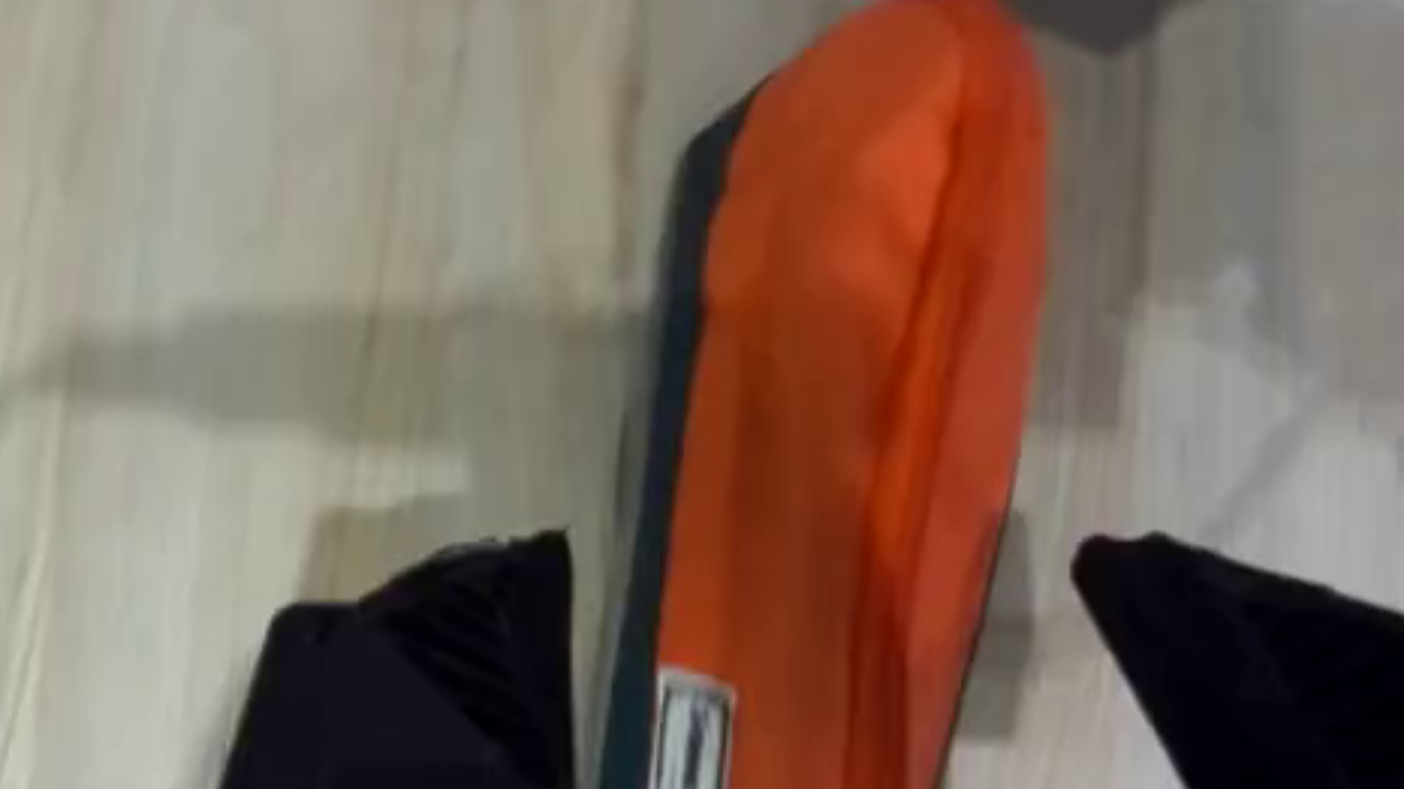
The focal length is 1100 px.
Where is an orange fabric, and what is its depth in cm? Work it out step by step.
Position in the image: (872, 293)
Opposite edges: (691, 397), (1016, 440)
Apparent span = sqrt((1016 - 691)**2 + (440 - 397)**2) = 328 px
True span ~ 6.3 cm
Depth = focal length * true span / apparent span = 1100 * 6.3 / 328 = 21.1 cm
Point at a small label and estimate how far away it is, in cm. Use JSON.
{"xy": [691, 697], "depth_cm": 21.7}
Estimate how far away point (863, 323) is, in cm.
20.9
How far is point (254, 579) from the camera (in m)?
0.271
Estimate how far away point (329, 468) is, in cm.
27.3
